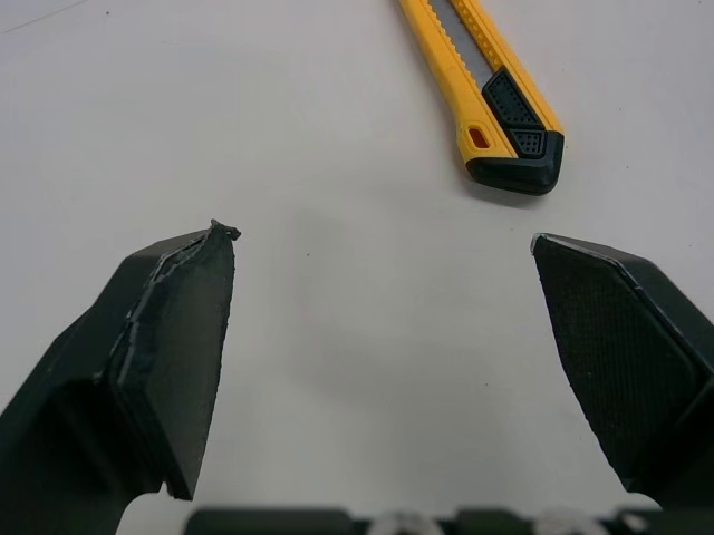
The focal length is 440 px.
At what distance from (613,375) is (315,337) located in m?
0.08

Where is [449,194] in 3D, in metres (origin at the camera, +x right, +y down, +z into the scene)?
(0.031, -0.023, 0.144)

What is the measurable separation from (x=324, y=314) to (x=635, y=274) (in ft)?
0.27

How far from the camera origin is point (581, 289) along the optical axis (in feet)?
0.26

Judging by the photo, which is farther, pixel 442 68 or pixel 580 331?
pixel 442 68

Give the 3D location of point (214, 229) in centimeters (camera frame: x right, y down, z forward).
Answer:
(-2.8, -0.7, 8.7)

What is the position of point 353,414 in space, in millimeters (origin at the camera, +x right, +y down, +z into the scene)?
(-1, 39, 115)

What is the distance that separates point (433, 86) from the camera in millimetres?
164

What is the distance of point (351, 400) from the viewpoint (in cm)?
11.6

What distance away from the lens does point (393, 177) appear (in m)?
0.15

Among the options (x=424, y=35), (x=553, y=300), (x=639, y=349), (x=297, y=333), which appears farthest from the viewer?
(x=424, y=35)

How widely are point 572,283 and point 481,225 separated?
2.29 inches

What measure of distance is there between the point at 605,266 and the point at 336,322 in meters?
0.07

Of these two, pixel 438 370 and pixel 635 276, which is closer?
pixel 635 276

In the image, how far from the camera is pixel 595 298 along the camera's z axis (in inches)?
2.93

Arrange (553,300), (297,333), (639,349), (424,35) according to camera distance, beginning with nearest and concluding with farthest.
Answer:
(639,349) → (553,300) → (297,333) → (424,35)

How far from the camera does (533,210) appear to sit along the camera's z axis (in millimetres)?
139

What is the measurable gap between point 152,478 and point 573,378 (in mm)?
74

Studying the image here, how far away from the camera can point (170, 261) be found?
6.9cm

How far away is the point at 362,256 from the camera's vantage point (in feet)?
0.45

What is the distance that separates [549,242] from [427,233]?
50mm

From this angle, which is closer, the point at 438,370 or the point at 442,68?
the point at 438,370

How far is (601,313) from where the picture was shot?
2.87 inches
